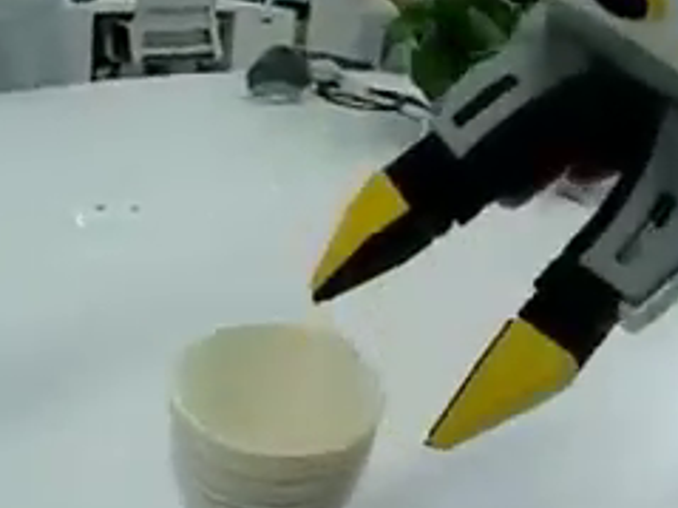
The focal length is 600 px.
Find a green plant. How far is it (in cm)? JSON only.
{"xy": [452, 26], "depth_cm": 72.8}
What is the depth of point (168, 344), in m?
0.421
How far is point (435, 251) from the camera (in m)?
0.596
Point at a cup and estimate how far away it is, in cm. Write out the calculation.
Pixel: (276, 401)
Opposite edges: (174, 465), (361, 465)
Apparent span = 361 − 174 = 187 px
Real span ≈ 6.8 cm
Distance from the camera = focal length × real span ÷ apparent span = 600 × 6.8 ÷ 187 = 21.8 cm
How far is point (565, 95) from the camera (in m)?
0.173
